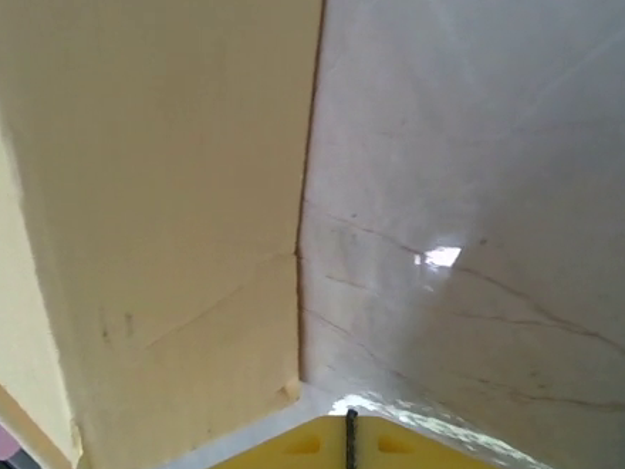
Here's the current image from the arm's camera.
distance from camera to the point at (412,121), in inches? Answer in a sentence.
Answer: Seen from the camera, the point at (412,121) lies at a depth of 2.9 in.
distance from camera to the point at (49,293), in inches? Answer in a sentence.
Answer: Seen from the camera, the point at (49,293) lies at a depth of 2.7 in.
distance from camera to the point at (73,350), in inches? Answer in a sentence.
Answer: Seen from the camera, the point at (73,350) lies at a depth of 3.0 in.
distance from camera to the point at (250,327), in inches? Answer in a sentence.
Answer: Seen from the camera, the point at (250,327) lies at a depth of 3.9 in.
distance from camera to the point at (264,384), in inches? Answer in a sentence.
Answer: Seen from the camera, the point at (264,384) lies at a depth of 4.3 in.
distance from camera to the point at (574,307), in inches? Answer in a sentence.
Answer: Seen from the camera, the point at (574,307) lies at a depth of 2.7 in.
